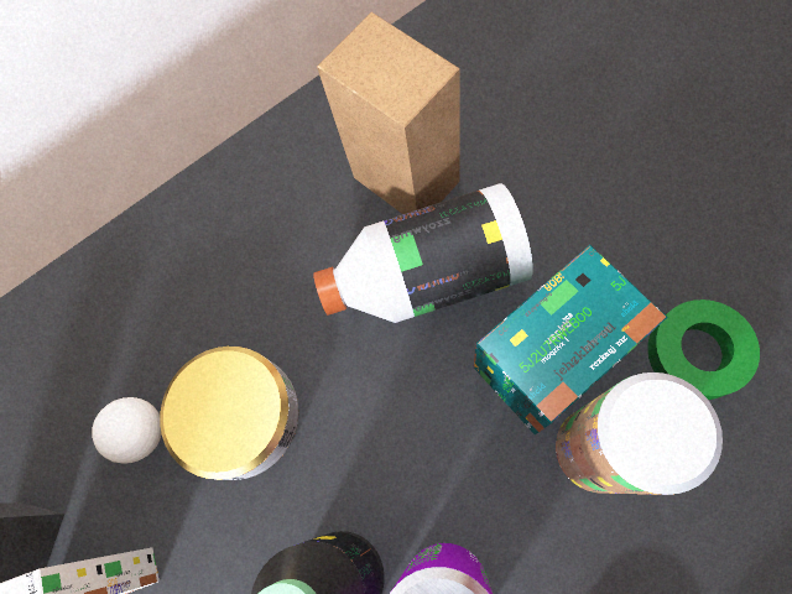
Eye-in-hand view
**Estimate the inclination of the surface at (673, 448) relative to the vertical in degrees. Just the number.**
90

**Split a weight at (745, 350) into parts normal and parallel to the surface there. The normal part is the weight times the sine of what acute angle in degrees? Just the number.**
90

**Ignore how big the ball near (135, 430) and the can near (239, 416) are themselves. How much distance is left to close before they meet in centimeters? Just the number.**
0.5

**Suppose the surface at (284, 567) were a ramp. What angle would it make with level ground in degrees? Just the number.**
63

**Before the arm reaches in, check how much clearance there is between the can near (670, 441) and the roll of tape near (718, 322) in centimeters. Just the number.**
3.6

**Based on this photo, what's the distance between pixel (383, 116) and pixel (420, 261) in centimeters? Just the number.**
8.9

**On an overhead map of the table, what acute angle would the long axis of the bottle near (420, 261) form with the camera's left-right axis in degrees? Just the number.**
17

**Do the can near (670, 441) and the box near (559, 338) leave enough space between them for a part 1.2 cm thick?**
no

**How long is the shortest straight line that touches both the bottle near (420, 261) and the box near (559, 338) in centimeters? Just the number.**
1.5

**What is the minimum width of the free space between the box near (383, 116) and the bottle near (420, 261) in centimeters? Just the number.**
0.6

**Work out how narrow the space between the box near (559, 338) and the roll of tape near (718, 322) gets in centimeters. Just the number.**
1.0

